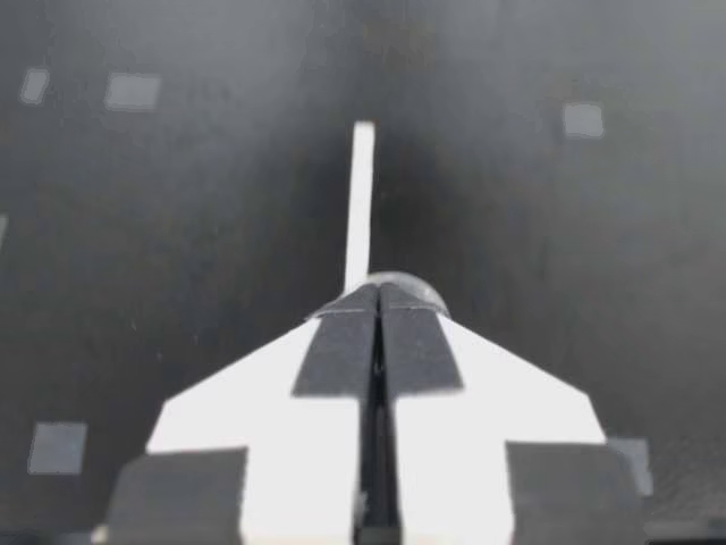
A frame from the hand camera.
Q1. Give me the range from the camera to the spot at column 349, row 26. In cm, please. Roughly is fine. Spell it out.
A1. thirty-five centimetres

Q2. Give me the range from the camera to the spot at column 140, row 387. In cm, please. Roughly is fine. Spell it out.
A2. twenty-eight centimetres

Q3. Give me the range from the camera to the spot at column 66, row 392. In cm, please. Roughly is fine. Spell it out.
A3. twenty-seven centimetres

